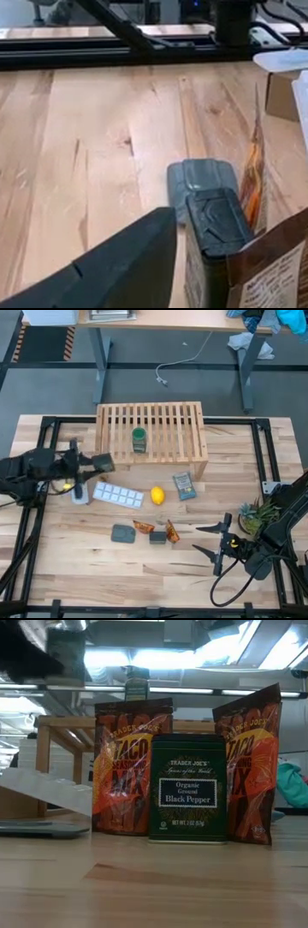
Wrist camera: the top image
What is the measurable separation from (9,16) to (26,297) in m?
2.85

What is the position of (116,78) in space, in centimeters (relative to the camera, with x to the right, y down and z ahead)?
(-4.7, -10.2, 61.7)

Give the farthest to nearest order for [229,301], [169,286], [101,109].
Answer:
[101,109], [229,301], [169,286]

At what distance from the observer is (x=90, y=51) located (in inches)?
25.64

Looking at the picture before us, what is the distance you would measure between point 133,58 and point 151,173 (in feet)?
0.88

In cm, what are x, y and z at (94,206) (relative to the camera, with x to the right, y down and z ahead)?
(-4.7, 4.4, 39.1)

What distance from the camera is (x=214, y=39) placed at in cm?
67.2

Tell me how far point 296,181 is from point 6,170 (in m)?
0.27

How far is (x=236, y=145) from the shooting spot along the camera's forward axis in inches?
18.25

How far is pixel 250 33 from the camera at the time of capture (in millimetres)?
671

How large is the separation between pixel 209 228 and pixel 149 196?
16.1cm

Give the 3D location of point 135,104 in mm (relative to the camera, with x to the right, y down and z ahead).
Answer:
(-19, -60, 549)

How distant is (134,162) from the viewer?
17.55 inches

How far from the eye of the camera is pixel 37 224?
37.6 cm

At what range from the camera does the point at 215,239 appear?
233mm

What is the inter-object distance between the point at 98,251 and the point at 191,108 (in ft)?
1.53

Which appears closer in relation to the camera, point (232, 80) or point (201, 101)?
point (201, 101)

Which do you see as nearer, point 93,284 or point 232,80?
point 93,284

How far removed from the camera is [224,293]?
23.7 cm

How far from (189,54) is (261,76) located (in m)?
0.11

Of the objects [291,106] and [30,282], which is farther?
[291,106]

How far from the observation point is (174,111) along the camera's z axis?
533 millimetres

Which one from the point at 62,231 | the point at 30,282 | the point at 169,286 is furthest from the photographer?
the point at 62,231
